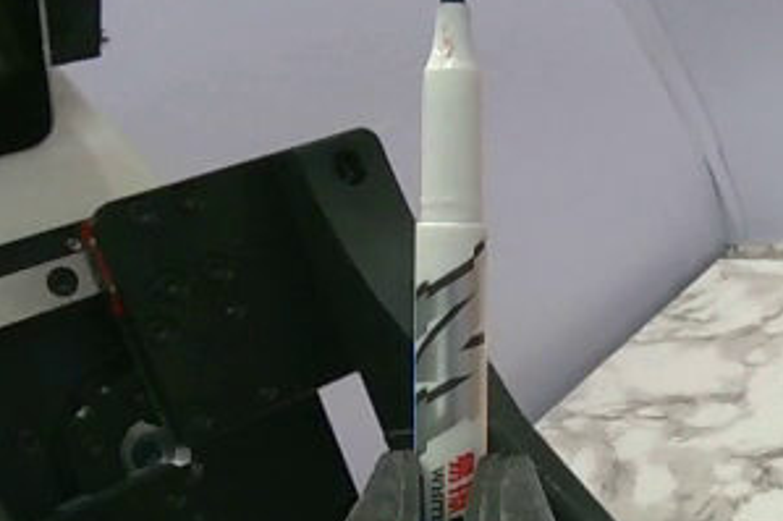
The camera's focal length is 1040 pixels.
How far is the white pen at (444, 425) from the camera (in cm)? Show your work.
Real size ~ 1.0 cm
Opposite edges: (415, 425), (488, 425)
Apparent size = 488 - 415 = 73 px
Distance from the camera = focal length * real size / apparent size = 1040 * 1.0 / 73 = 14.2 cm
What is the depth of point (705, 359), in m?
0.773
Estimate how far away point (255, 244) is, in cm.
21.1
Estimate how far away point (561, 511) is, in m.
0.170
